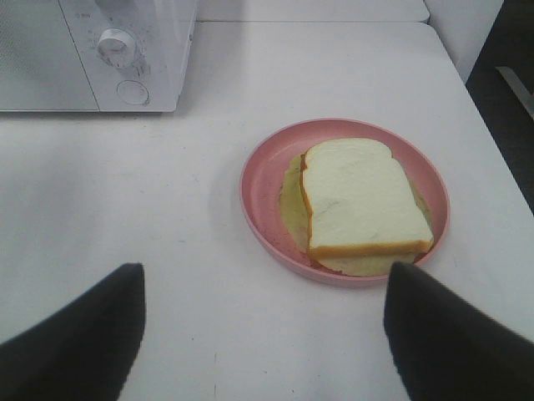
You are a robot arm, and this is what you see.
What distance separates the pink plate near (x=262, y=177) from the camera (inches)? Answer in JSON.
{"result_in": 17.7}

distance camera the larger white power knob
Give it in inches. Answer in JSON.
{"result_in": 16.8}

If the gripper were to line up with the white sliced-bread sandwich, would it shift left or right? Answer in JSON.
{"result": "right"}

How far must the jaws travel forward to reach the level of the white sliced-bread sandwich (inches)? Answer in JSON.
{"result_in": 9.3}

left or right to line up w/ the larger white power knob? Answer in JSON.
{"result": "left"}

